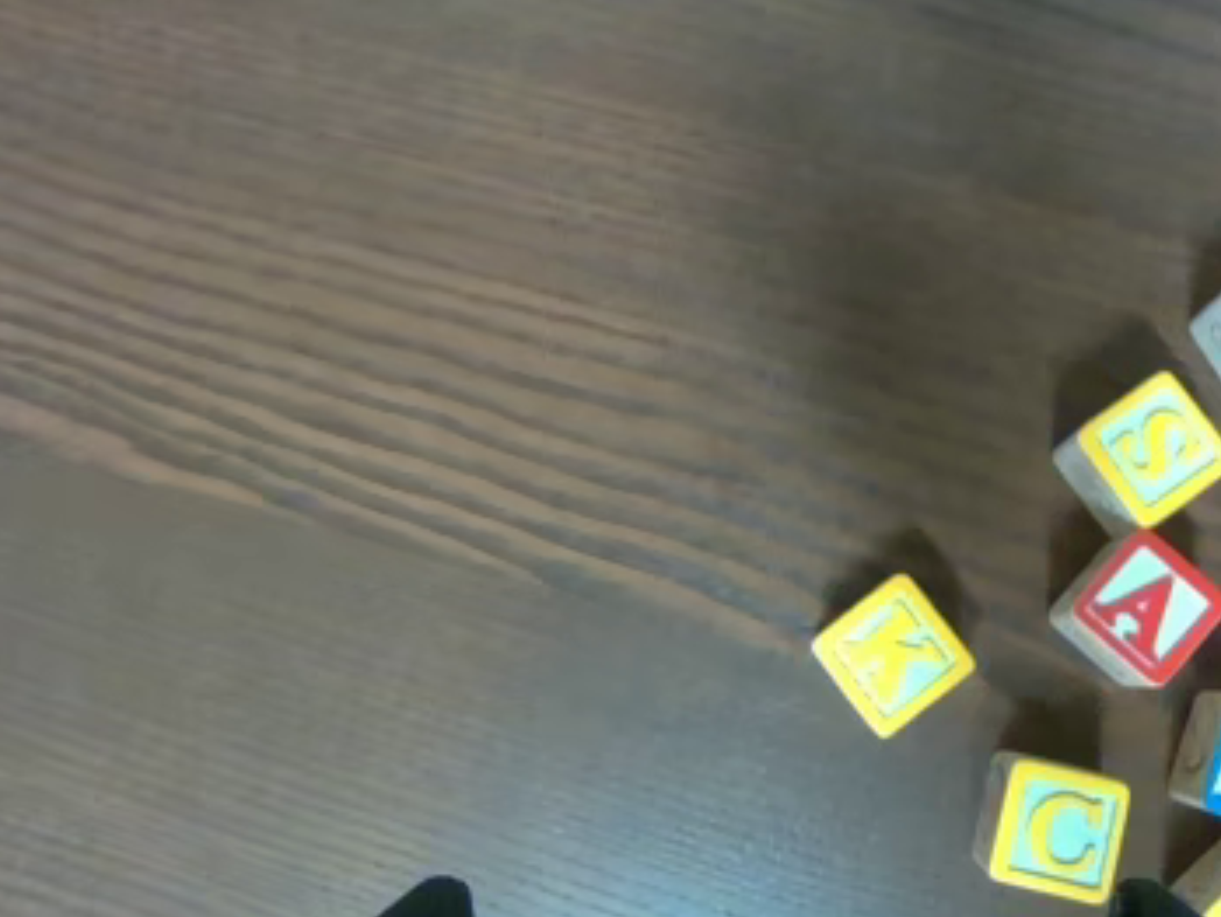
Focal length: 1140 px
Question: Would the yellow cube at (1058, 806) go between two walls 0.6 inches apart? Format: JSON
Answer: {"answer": false}

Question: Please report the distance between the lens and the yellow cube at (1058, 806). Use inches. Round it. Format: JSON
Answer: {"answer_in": 11}

